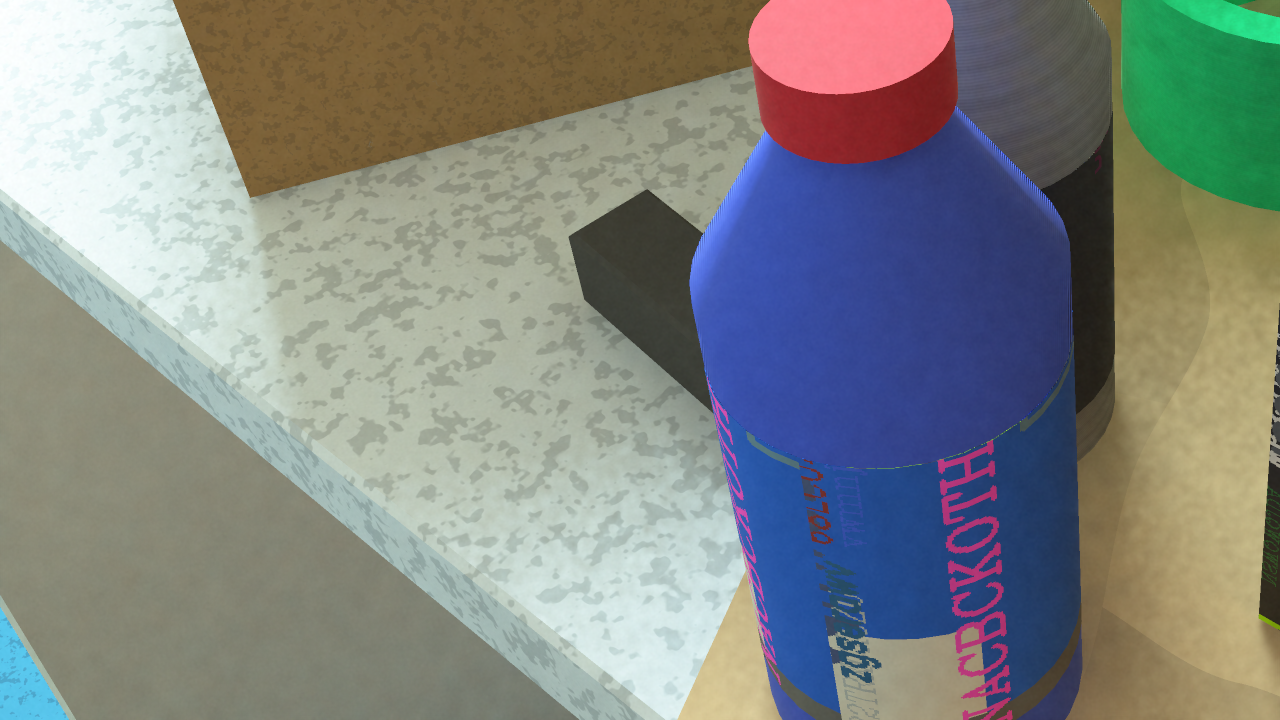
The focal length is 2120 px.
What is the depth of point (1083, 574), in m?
0.426
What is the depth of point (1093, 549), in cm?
43.0
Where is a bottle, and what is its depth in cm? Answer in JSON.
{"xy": [893, 382], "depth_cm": 32.1}
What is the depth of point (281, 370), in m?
0.509
